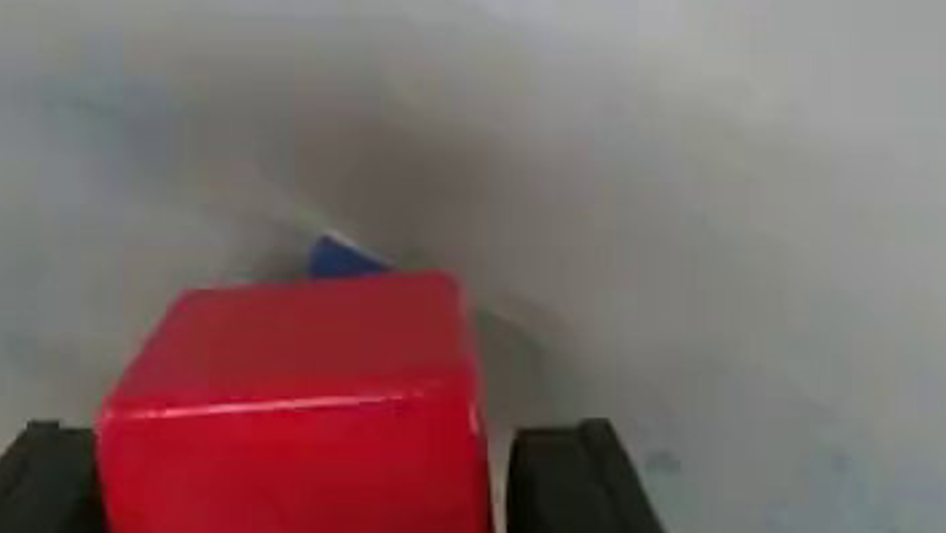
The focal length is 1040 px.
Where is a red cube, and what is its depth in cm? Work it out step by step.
Pixel: (293, 451)
Edge pixels: (110, 526), (489, 491)
Apparent span = √((489 - 110)² + (526 - 491)²) = 381 px
Real span ≈ 4.5 cm
Depth = focal length × real span / apparent span = 1040 × 4.5 / 381 = 12.3 cm
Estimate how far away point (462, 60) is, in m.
0.226
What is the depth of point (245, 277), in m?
0.234
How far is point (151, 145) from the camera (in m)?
0.230
